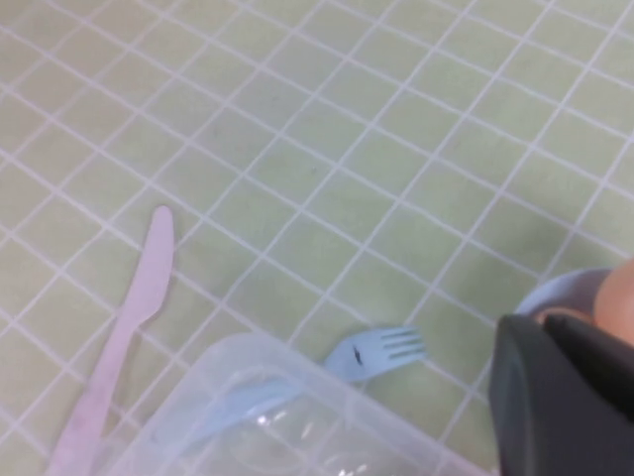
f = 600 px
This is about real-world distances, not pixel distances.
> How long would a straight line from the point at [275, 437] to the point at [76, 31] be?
0.342 m
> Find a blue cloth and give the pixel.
No blue cloth in view, so I can't say.
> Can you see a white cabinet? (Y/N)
N
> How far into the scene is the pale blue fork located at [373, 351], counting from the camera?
0.320 m
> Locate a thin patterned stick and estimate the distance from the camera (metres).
I can't find the thin patterned stick in this picture.
